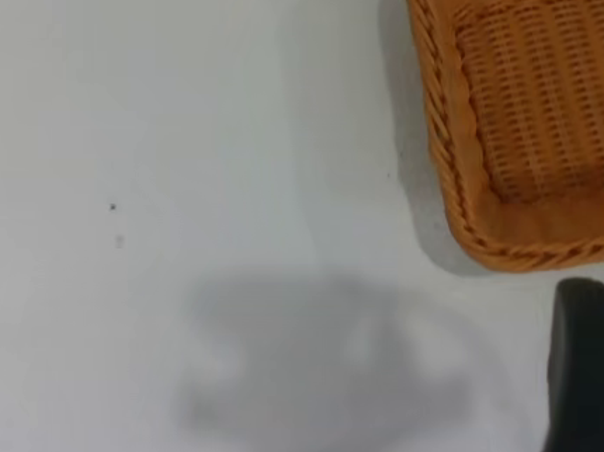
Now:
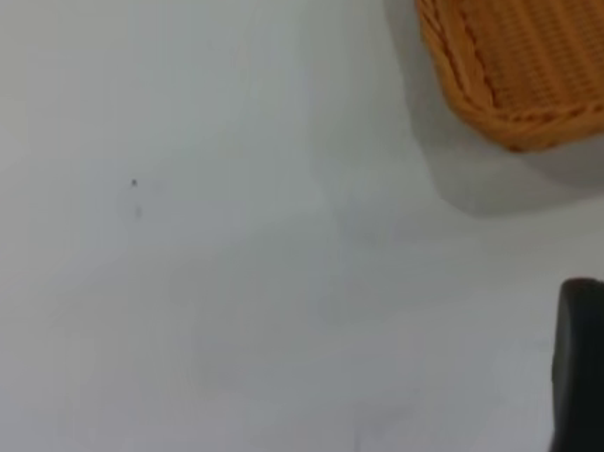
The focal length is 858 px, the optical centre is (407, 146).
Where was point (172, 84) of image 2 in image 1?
[146, 93]
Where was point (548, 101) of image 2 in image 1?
[537, 166]
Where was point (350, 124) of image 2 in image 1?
[335, 160]
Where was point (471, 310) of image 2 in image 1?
[440, 371]
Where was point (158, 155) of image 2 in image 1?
[133, 177]
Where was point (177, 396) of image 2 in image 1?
[161, 436]
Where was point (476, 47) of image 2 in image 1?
[472, 92]
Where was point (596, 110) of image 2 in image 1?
[594, 249]
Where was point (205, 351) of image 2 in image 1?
[187, 394]
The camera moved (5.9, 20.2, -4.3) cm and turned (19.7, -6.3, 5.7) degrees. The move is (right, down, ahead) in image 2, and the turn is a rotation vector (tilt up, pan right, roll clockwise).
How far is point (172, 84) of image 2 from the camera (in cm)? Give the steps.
Match in image 1: (146, 93)
Lens distortion: small
With the camera's turn undone = (146, 93) rotated by (-19.7, 6.3, -5.7) degrees = (249, 414)
Parallax in y = 414 - 84 = 330 px
Pixels from centre = 414 - 146 = 268 px
Depth = (focal length · move down - pixels from centre · move ahead) / parallax = (858 · 20.2 - 268 · (-4.3)) / 330 = (17331.6 - (-1152.4)) / 330 = 18484 / 330 = 56.0 cm
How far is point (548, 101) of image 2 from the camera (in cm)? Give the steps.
Match in image 1: (537, 166)
Lens distortion: small
With the camera's turn undone = (537, 166) rotated by (-19.7, 6.3, -5.7) degrees = (666, 460)
Parallax in y = 460 - 101 = 359 px
Pixels from centre = 460 - 146 = 314 px
Depth = (focal length · move down - pixels from centre · move ahead) / parallax = (858 · 20.2 - 314 · (-4.3)) / 359 = (17331.6 - (-1350.2)) / 359 = 18681.8 / 359 = 52.0 cm
